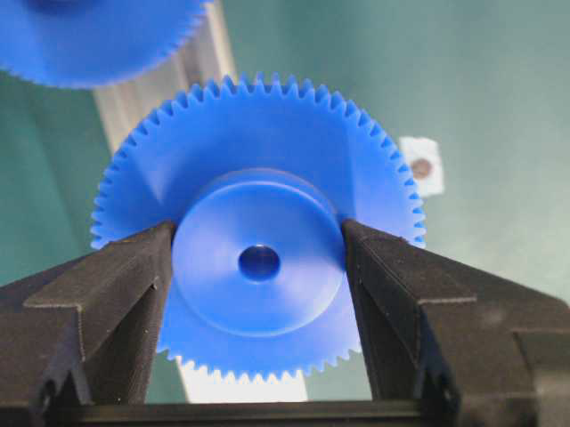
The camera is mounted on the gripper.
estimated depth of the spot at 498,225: 30.2 cm.
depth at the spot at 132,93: 24.8 cm.
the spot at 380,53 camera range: 27.1 cm.
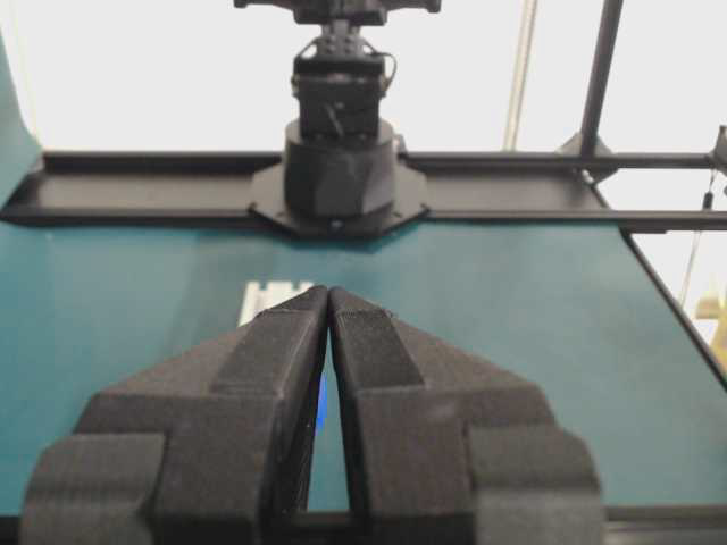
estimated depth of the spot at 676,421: 54.9 cm.
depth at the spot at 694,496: 48.5 cm.
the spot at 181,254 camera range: 76.7 cm.
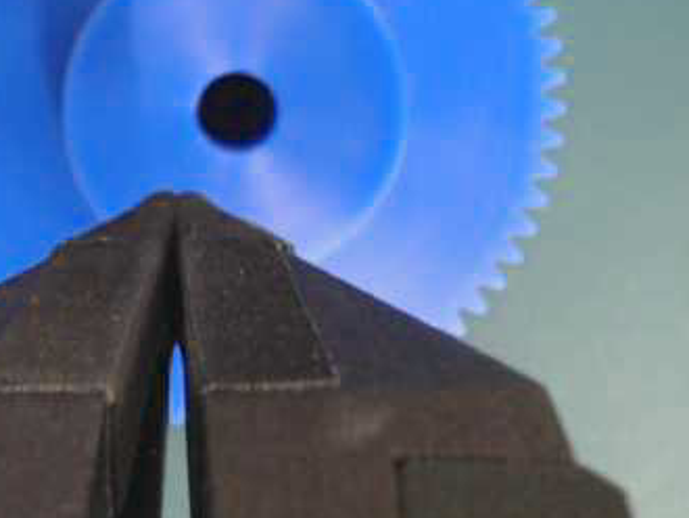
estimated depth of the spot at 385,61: 19.3 cm.
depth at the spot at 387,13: 19.7 cm.
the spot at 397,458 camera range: 9.0 cm.
